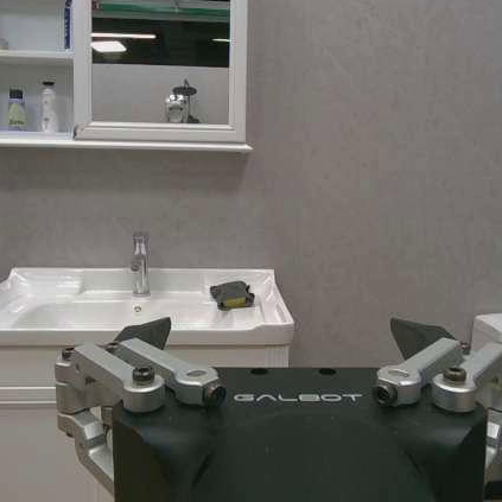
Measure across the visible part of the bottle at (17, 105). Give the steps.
Real span ~ 11.0 cm
Endpoints: (17, 89), (17, 129)
Span in pixels = 129 - 89 = 40 px
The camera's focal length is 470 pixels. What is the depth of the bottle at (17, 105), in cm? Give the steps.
Distance from the camera = focal length * real span / span in pixels = 470 * 11.0 / 40 = 129.2 cm
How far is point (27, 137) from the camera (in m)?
1.249
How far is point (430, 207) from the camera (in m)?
0.960
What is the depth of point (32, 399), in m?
0.941
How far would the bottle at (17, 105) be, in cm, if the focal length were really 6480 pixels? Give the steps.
Distance from the camera = focal length * real span / span in pixels = 6480 * 11.0 / 40 = 1782.0 cm
